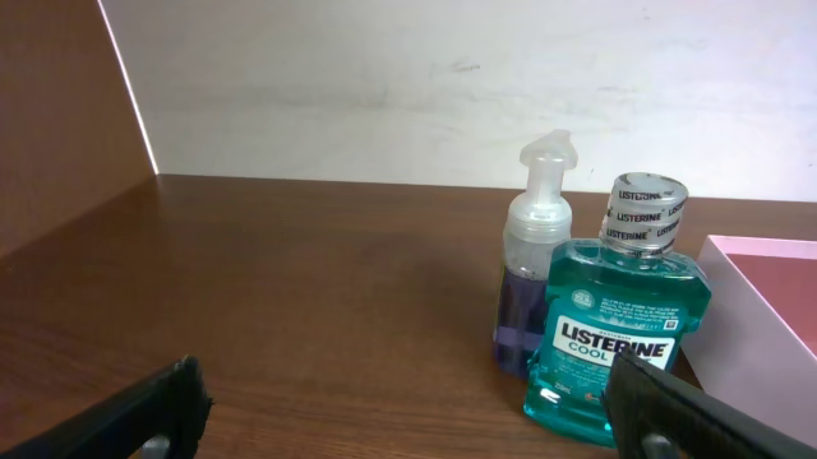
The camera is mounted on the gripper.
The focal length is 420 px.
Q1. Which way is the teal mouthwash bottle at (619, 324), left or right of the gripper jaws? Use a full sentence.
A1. Compared with the jaws, the teal mouthwash bottle at (619, 324) is off to the right.

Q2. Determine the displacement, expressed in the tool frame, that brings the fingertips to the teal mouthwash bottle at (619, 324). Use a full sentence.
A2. Move the gripper 11.1 cm to the right, 6.7 cm down and 10.2 cm forward.

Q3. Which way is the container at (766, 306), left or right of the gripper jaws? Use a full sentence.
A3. Compared with the jaws, the container at (766, 306) is off to the right.

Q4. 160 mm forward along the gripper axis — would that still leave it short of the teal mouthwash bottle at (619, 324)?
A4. No.

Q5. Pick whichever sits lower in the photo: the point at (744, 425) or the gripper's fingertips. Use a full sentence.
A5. The point at (744, 425) is lower in the photo.

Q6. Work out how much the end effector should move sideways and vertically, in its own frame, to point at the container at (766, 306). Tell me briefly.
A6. You'd move 20.7 cm to the right and 7.2 cm down.

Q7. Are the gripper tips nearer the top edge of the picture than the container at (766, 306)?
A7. No.

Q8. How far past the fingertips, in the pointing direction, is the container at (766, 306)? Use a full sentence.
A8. Measured along the approach axis, the fingertips are short of the container at (766, 306) by 12.4 cm.

